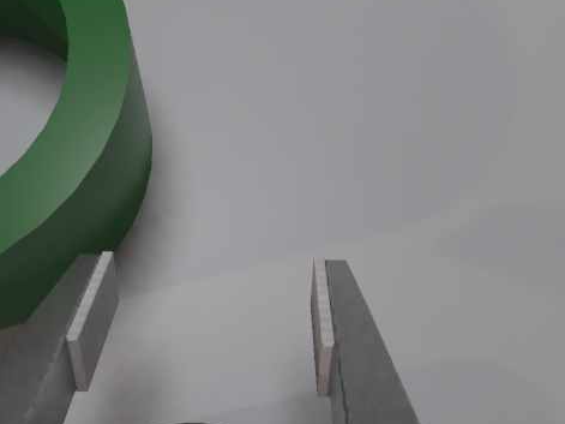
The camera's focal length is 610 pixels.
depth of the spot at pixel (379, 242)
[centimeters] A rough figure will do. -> 17 cm
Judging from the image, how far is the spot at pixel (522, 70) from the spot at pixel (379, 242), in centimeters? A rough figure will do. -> 8 cm
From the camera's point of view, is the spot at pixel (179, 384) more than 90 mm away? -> yes
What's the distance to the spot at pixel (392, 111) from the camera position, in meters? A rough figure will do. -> 0.18 m
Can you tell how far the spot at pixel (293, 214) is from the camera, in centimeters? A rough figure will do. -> 17 cm
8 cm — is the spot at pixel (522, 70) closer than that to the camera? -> no
